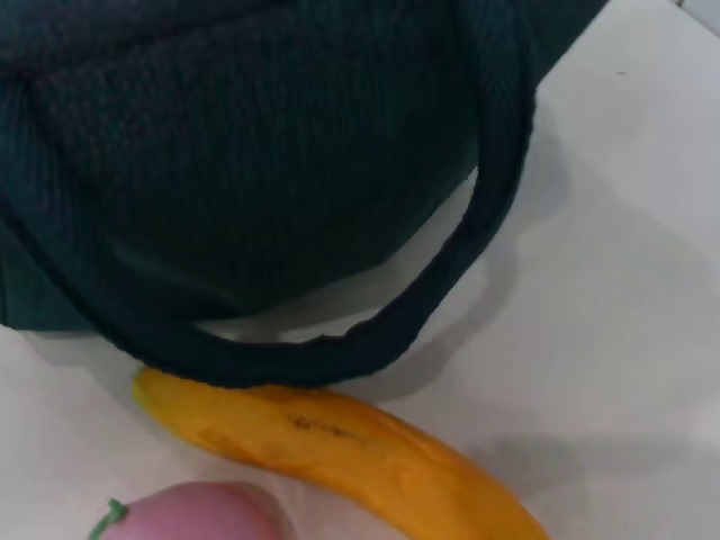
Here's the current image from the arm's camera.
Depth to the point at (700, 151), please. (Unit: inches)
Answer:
13.7 inches
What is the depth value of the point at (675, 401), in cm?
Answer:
28.4 centimeters
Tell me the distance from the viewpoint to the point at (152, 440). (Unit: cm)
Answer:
27.0 centimeters
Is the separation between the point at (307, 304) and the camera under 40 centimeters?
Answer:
Yes
